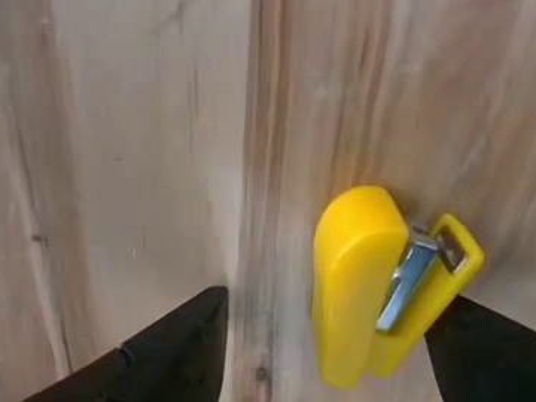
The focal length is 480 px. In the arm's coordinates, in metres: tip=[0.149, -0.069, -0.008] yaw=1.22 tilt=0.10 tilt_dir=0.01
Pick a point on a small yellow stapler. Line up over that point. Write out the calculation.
Small yellow stapler: pixel (393, 270)
Where the gripper would land: (327, 319)
Error right in the picture ~ 0.009 m
Error up in the picture ~ 0.021 m
Picture right, in the arm's axes = (cos(yaw), sin(yaw)) = (cos(1.22), sin(1.22)) = (0.344, 0.939)
Picture up, in the arm's axes = (-sin(yaw), cos(yaw)) = (-0.939, 0.344)
Move = error right * picture right + error up * picture up = 0.009 * (0.344, 0.939) + 0.021 * (-0.939, 0.344) = (-0.017, 0.016) m
New position = tip + move = (0.149, -0.069) + (-0.017, 0.016) = (0.132, -0.053) m
Length of the move = sqrt((-0.017)**2 + 0.016**2) = 0.023 m
Already lined up (within 0.02 m)? 0.023 >= 0.02, so no
